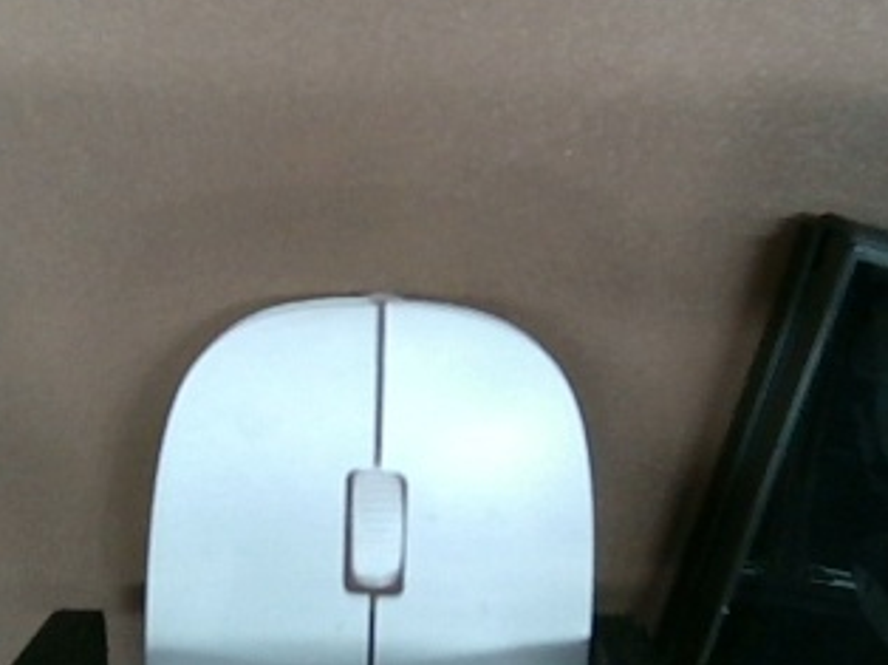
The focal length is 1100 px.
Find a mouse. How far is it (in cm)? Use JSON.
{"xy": [369, 536], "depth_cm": 13.9}
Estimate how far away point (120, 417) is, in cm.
15.0
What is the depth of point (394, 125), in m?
0.14
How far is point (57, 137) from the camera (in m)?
0.14
